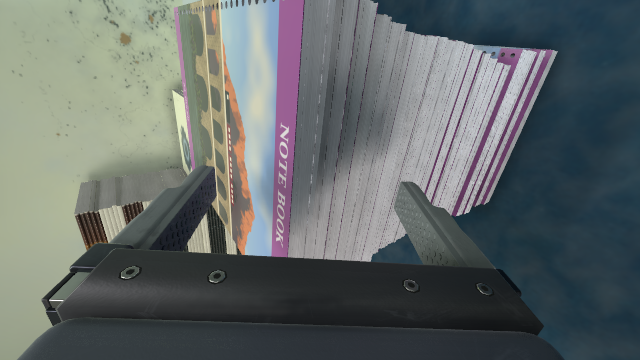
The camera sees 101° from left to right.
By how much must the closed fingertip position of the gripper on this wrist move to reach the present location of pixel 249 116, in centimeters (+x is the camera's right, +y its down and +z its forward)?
(-4.0, -4.8, 1.5)

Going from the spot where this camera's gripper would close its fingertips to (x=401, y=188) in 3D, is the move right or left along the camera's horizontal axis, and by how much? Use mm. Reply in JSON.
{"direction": "right", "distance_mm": 56}

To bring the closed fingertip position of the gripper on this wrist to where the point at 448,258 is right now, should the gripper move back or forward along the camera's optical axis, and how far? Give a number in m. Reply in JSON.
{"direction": "back", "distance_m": 0.057}

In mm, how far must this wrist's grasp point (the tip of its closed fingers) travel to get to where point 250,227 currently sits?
82

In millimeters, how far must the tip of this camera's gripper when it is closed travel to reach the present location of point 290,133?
40

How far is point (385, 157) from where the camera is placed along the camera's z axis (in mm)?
217

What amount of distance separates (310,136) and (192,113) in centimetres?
24.5

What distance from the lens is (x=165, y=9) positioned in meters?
0.785

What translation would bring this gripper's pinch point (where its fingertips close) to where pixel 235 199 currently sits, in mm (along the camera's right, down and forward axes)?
(-69, 13, 76)

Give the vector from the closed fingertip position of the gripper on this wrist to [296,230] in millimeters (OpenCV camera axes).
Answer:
(-8, 26, 0)

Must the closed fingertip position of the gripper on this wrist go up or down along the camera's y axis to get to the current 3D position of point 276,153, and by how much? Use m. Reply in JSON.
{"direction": "up", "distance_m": 0.020}

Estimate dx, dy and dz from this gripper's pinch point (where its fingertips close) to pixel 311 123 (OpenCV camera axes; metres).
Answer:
(0.002, -0.034, -0.026)

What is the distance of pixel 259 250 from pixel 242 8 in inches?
6.54

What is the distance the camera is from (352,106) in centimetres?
15.7

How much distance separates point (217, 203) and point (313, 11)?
9.43 inches

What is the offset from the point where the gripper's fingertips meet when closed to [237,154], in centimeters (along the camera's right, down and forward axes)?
(-5.9, -2.5, 4.9)

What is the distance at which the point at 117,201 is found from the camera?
73.6 centimetres

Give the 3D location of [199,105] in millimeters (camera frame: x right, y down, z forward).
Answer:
(-130, -81, 288)

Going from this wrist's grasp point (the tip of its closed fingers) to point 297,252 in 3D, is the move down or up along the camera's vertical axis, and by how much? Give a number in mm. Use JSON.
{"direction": "down", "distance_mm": 42}

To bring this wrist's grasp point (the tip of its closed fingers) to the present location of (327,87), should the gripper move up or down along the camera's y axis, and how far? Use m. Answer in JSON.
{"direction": "up", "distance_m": 0.052}
